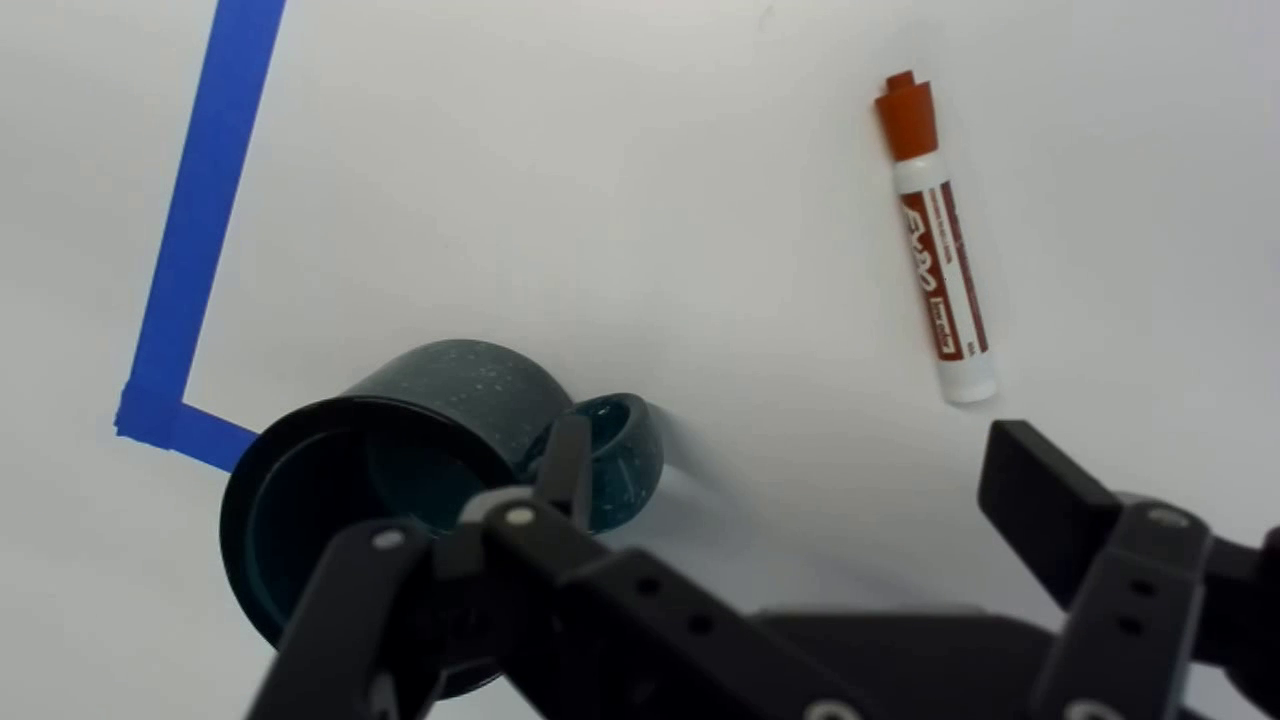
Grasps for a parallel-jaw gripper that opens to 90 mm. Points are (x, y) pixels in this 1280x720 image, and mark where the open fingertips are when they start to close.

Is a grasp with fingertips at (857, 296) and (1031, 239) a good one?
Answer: Yes

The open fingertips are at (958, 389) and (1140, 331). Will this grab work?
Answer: No

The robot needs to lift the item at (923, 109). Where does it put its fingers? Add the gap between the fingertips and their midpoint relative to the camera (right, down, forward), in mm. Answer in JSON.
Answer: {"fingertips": [[880, 256], [988, 222]], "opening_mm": 40, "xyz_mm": [107, -46, 272]}

